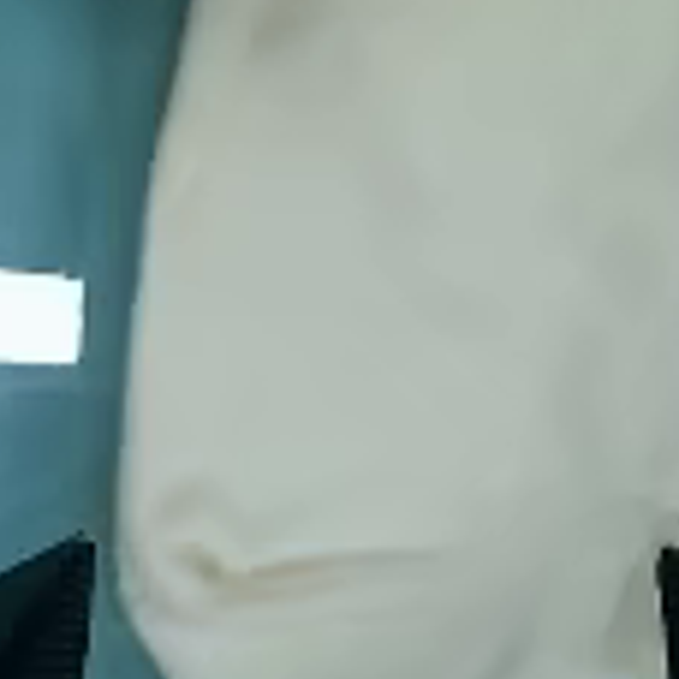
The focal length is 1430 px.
[INFO] measured depth of the point at x=562, y=533: 15 inches
[INFO] measured depth of the point at x=50, y=288: 9 inches
[INFO] measured depth of the point at x=271, y=485: 11 inches
[INFO] measured depth of the point at x=467, y=521: 13 inches
[INFO] measured depth of the point at x=437, y=515: 13 inches
